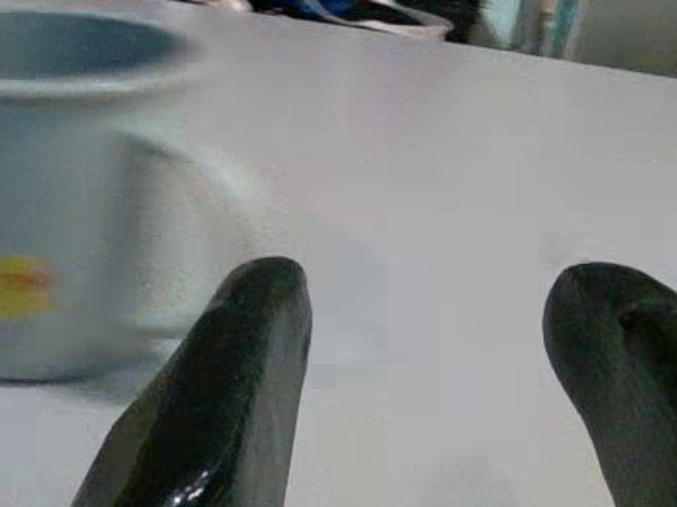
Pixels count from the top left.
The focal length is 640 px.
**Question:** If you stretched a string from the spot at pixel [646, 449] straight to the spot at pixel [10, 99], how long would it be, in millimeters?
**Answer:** Around 125 millimeters, point to point.

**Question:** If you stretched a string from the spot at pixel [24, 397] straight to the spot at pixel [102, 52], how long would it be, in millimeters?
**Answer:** Around 99 millimeters, point to point.

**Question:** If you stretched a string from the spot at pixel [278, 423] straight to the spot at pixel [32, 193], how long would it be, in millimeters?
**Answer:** Around 88 millimeters, point to point.

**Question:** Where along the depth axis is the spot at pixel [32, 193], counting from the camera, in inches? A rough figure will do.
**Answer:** The spot at pixel [32, 193] sits about 5 inches away.

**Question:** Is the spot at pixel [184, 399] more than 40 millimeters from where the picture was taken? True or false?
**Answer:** true

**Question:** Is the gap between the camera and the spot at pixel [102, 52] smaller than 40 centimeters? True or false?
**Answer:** true

